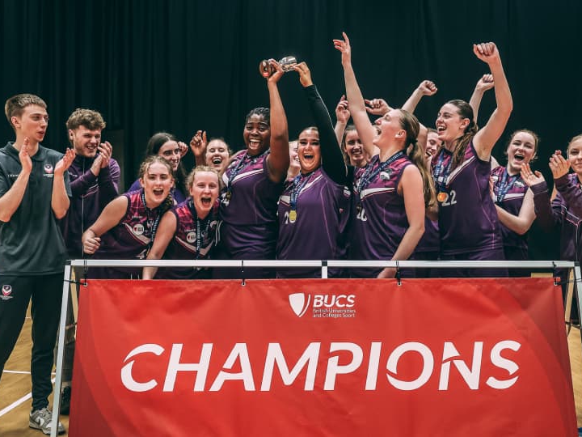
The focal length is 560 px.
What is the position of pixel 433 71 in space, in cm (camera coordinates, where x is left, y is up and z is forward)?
(-287, 295, 1107)

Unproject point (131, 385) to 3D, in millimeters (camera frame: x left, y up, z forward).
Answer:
(766, -802, 2709)

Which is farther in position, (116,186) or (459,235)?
(116,186)

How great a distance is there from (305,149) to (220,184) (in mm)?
713

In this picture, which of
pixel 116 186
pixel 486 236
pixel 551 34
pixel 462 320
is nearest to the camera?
pixel 462 320

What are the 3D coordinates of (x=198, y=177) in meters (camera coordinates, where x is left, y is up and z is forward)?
(0.64, 0.28, 3.86)

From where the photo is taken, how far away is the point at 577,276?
284cm

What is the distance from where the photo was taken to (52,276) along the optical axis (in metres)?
3.57

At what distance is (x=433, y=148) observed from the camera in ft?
17.2

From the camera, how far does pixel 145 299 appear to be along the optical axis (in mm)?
2791

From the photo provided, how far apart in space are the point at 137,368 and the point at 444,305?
5.09 feet

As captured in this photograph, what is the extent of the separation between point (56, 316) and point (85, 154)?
1442 mm

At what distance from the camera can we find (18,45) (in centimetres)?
1175

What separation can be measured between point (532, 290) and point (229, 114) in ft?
30.2

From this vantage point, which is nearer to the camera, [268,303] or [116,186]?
[268,303]

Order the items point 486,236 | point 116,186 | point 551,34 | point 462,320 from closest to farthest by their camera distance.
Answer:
1. point 462,320
2. point 486,236
3. point 116,186
4. point 551,34

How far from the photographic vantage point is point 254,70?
11.2 metres

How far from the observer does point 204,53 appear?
11311 mm

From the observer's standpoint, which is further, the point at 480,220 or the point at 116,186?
the point at 116,186

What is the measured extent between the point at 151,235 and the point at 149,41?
8529mm

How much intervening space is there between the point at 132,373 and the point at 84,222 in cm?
211

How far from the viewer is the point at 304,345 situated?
275 centimetres

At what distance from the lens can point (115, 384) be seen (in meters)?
2.71
